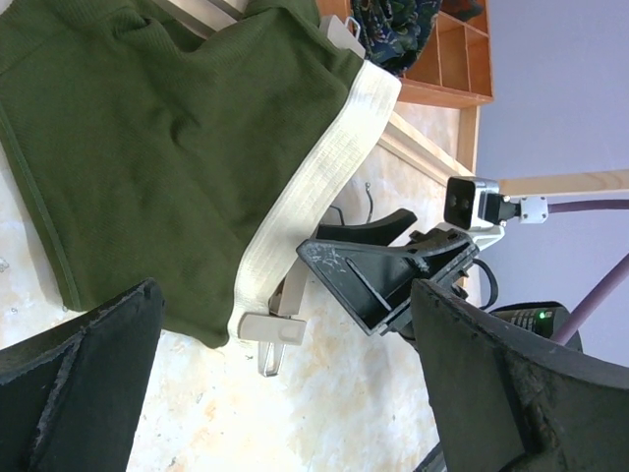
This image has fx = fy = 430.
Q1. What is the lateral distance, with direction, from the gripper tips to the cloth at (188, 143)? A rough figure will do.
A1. 7 centimetres left

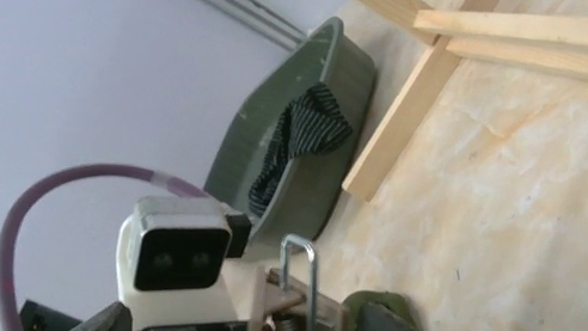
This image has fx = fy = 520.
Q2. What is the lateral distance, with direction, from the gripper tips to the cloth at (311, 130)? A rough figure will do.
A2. 4 centimetres right

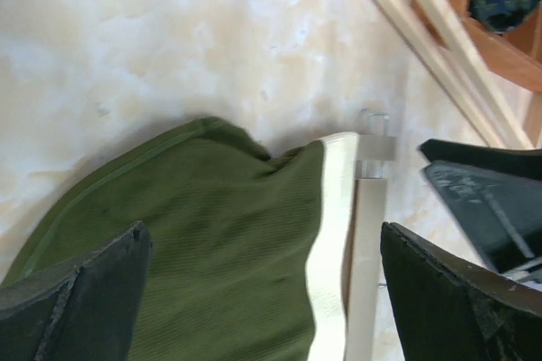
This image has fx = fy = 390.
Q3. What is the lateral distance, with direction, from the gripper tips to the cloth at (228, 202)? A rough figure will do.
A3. 2 centimetres left

